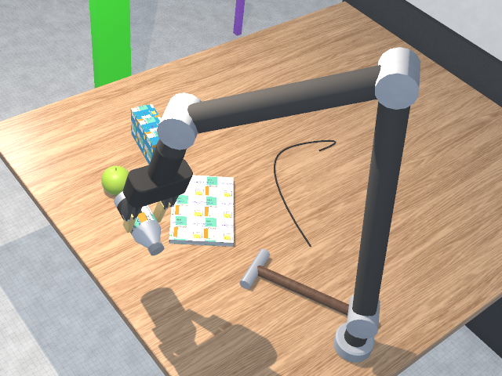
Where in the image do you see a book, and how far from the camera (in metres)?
(204,213), 1.774 metres

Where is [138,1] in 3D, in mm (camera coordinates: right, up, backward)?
(-669, 1107, -4222)

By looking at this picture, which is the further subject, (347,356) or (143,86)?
(143,86)

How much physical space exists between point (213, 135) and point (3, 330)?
116.6 cm

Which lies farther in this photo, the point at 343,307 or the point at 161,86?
the point at 161,86

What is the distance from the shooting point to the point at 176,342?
1520 millimetres

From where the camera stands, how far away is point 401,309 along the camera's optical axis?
1.65 metres

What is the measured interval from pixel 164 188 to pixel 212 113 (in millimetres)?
214

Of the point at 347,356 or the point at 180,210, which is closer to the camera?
the point at 347,356

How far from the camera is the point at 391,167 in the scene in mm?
1160

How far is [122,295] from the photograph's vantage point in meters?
1.59

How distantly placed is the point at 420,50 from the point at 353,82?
4.785 ft

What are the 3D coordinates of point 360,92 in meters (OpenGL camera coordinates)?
(0.164, 0.144, -1.066)

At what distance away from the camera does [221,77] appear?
221.0 centimetres

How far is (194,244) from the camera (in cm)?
171.9

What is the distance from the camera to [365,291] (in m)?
1.39

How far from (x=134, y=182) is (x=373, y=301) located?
530 mm

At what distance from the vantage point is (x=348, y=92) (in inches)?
42.12
